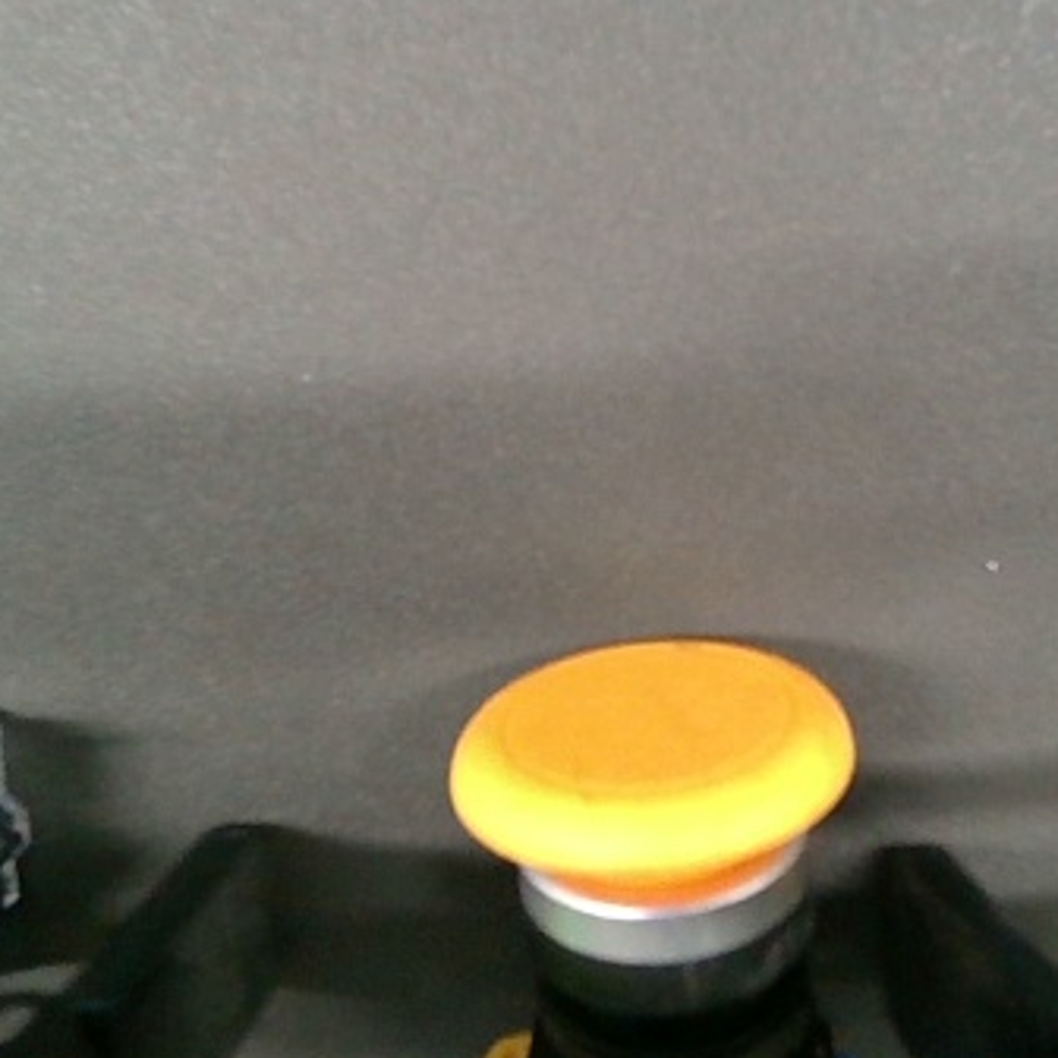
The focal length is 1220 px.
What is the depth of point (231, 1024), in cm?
14.1
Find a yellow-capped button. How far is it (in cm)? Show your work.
Pixel: (650, 769)
Edges: (451, 769), (851, 769)
Apparent size = 851 − 451 = 400 px
Real size ≈ 3.9 cm
Depth = focal length × real size / apparent size = 1220 × 3.9 / 400 = 11.9 cm
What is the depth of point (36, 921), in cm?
15.0
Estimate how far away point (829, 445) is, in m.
0.132
